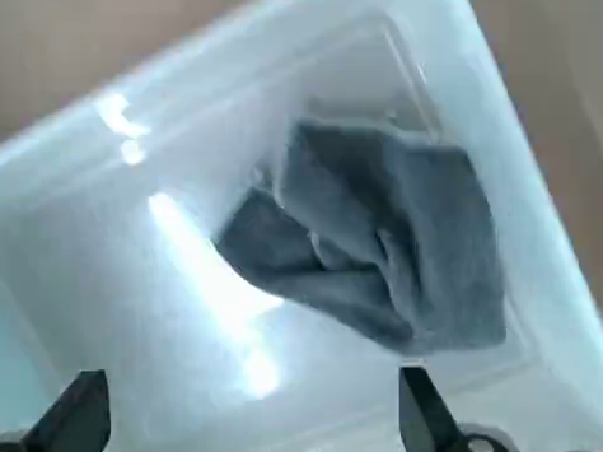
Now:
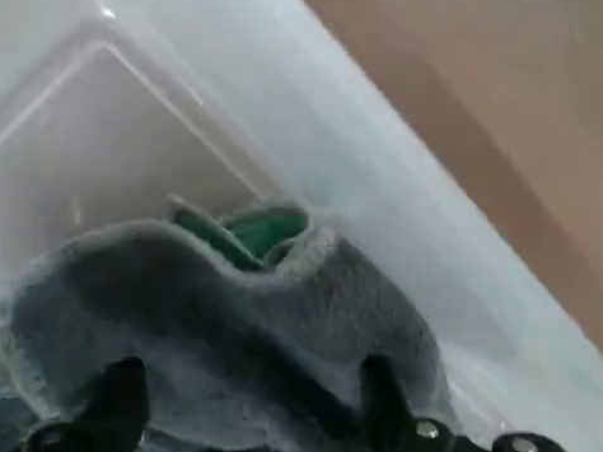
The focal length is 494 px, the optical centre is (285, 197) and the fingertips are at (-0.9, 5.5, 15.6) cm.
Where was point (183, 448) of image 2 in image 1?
[338, 254]
